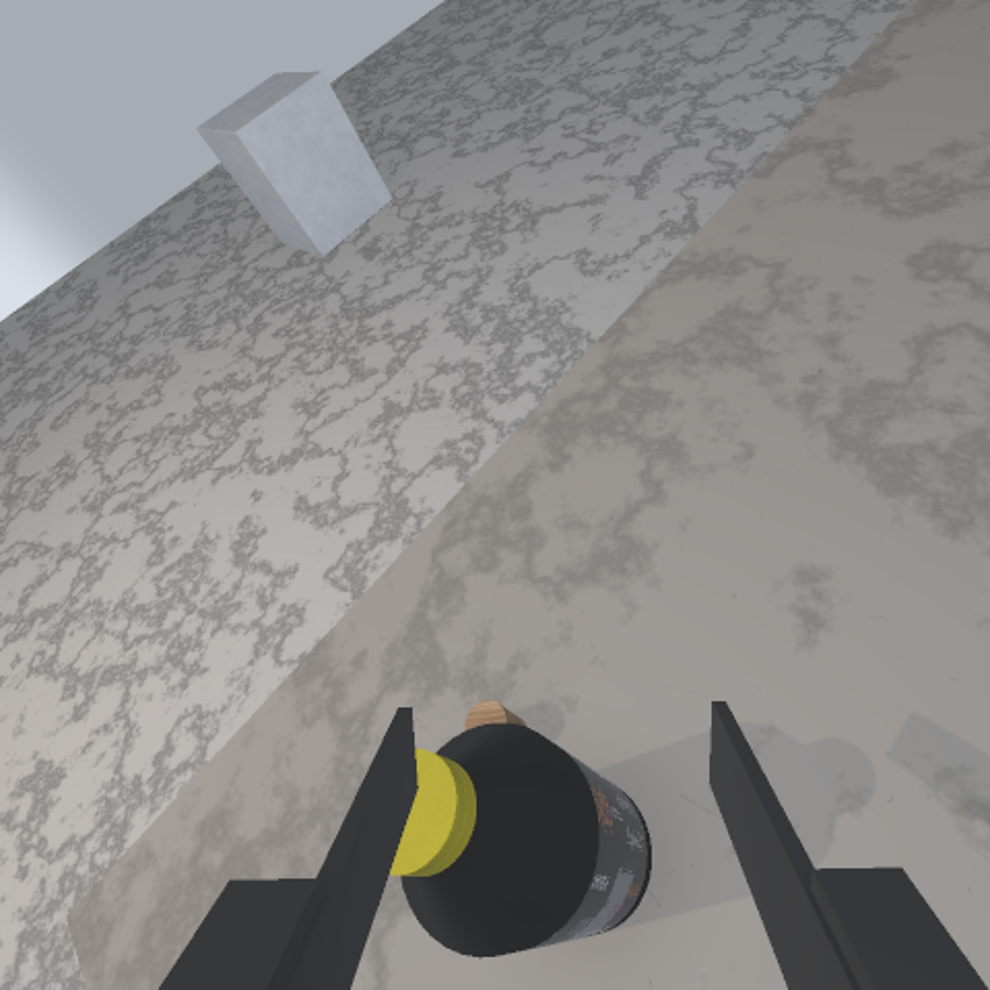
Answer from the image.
Q: Find the left/right offset of the spot at 539,966 relative to the tips of the gripper. (Unit: meters) A rough figure will do.
A: 0.01 m left
Q: Is the bottle at pixel 518,844 further left than the gripper is? (yes/no)
A: yes
Q: how far should the hand go to the side and up or down to be in front of the spot at 908,747
(Unit: meters) A rough figure will do.
A: 0.17 m right and 0.09 m down
